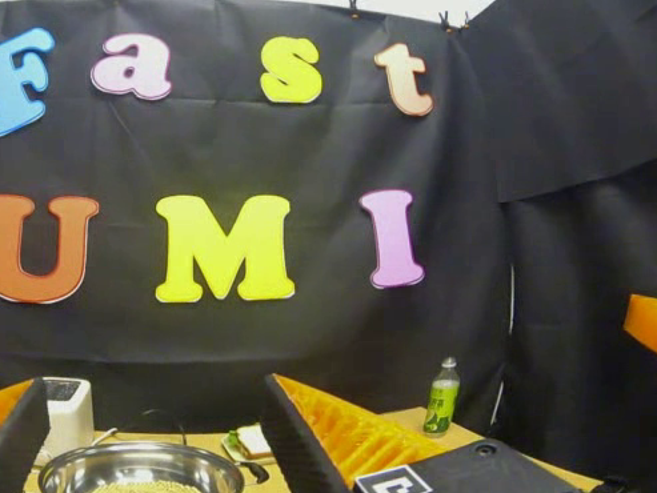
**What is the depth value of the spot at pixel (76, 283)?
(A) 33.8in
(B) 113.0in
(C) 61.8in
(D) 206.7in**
(A)

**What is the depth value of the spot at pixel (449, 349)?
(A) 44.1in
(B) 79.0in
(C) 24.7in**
(A)

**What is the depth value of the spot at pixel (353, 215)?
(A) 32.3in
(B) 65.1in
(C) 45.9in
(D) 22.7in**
(C)

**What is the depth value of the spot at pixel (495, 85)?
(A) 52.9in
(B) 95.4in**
(A)

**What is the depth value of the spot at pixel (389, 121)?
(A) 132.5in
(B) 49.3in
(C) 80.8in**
(B)

